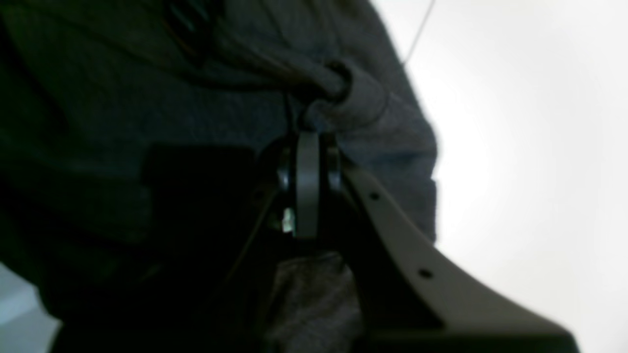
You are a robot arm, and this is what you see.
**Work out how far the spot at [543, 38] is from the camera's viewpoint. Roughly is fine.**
14 cm.

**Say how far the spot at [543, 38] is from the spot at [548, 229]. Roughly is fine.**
Around 12 cm, point to point.

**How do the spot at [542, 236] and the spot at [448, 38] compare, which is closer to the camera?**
The spot at [448, 38] is closer to the camera.

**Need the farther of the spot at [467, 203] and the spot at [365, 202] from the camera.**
The spot at [467, 203] lies farther out.

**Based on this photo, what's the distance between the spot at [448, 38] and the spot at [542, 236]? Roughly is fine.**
About 14 cm apart.

